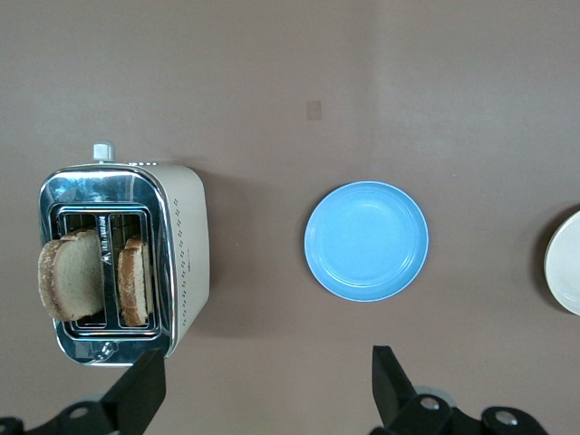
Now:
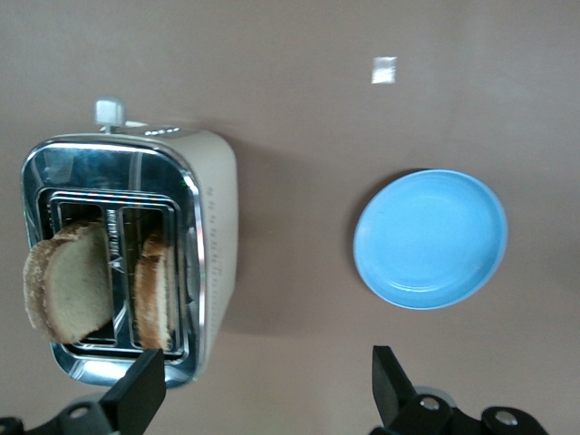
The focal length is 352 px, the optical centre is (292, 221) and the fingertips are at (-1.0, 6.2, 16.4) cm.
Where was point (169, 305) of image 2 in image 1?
[146, 288]
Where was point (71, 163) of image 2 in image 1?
[74, 185]
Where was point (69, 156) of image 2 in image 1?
[73, 180]
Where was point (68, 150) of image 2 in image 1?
[72, 176]
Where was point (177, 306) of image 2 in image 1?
[152, 290]
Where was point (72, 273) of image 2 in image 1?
[73, 265]
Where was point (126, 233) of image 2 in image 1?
[114, 235]
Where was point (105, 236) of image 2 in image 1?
[98, 238]
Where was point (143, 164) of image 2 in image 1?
[125, 182]
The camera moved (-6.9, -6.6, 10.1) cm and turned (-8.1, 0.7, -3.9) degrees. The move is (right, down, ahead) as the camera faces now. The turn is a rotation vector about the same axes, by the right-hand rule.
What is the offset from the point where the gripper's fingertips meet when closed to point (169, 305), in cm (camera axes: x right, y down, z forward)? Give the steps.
Same point in image 1: (146, 288)
Lens distortion: small
Corrected for the turn = (146, 288) rotated by (8.1, -0.7, 3.9) degrees = (141, 228)
Shift in y = 228 − 305 = -77 px
Pixels from centre = 228 − 221 = 7 px
Depth = (focal length × move down − pixels from centre × move ahead) / shift = (352 × (-6.6) − 7 × 10.1) / (-77) = (-2323.2 − 70.7) / (-77) = -2393.9 / (-77) = 31.1 cm
Right of the camera = (x − centre x) × depth / focal length = (169 − 292) × 31.1 / 352 = -10.9 cm
Down from the camera = (y − centre y) × depth / focal length = (305 − 221) × 31.1 / 352 = 7.4 cm
From the fingertips = (right, down, depth) − fingertips = (-10.9, 7.4, 31.1) − (-1.0, 6.2, 16.4) = (-9.9, 1.2, 14.7) cm
If I closed now, would that point be between the fingertips? no
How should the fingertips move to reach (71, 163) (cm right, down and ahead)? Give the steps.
Same point in image 1: (74, 185)
Lens distortion: small
Corrected for the turn = (74, 185) rotated by (8.1, -0.7, 3.9) degrees = (67, 118)
Shift in y = 118 − 163 = -45 px
Pixels from centre = 118 − 221 = -103 px
Depth = (focal length × move down − pixels from centre × move ahead) / shift = (352 × (-6.6) − (-103) × 10.1) / (-45) = (-2323.2 − (-1040.3)) / (-45) = -1282.9 / (-45) = 28.5 cm
Right of the camera ≈ -18.2 cm
Down from the camera ≈ -4.7 cm
From the fingertips = (right, down, depth) − fingertips = (-18.2, -4.7, 28.5) − (-1.0, 6.2, 16.4) = (-17.2, -10.9, 12.1) cm
If I closed now, would that point be between the fingertips? no
